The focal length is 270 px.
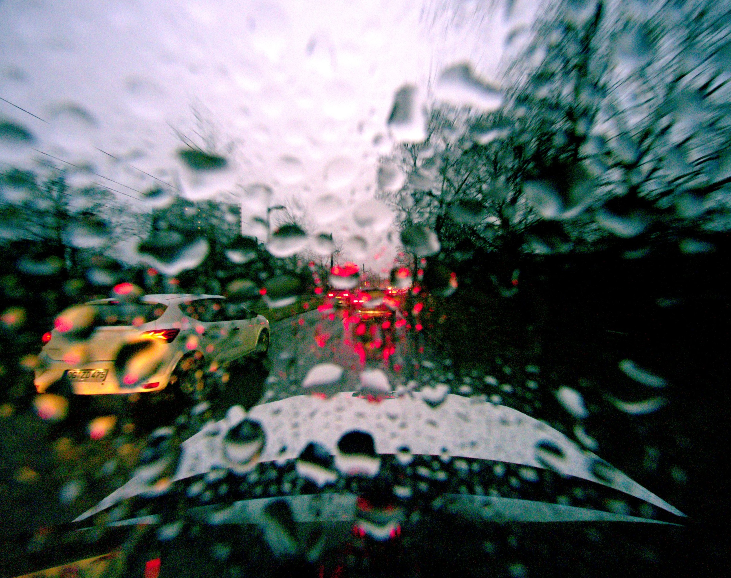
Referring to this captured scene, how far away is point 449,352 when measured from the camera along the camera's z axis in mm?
6510

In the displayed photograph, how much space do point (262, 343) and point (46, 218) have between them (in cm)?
3499

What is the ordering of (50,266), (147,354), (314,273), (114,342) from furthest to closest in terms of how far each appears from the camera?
(314,273) > (50,266) > (147,354) > (114,342)

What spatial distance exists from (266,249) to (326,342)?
116 ft

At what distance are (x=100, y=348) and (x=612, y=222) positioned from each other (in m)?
11.7

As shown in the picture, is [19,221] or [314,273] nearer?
[19,221]

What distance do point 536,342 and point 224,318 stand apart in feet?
18.8

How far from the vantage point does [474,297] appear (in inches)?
458

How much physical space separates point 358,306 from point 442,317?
3509 millimetres

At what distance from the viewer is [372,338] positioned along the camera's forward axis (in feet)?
34.4

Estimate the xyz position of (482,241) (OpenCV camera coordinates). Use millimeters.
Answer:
(7678, -3120, 18812)

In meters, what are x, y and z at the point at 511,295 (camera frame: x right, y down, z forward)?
(4.57, 0.27, 8.89)

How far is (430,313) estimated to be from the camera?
1325 centimetres

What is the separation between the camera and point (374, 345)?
1039 centimetres

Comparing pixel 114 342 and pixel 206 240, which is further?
pixel 206 240

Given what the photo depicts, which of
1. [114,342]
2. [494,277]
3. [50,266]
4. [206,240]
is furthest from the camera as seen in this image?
[50,266]

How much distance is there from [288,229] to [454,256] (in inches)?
701

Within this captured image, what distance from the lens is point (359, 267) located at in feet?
35.3

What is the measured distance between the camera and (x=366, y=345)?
1037cm

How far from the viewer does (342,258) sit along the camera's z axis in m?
40.6

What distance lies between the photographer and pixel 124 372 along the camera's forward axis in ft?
9.71

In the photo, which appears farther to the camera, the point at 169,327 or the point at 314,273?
the point at 314,273

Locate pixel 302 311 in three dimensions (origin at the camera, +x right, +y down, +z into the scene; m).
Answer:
(-4.59, 1.57, 18.37)
